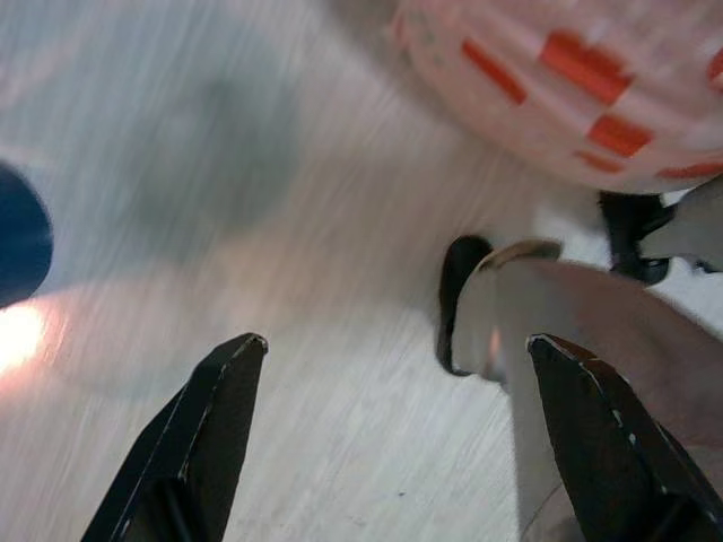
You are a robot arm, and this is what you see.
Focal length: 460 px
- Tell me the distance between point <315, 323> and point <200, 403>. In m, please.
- 0.569 meters
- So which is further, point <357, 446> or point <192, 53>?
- point <357, 446>
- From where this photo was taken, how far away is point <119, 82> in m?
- 0.599 meters
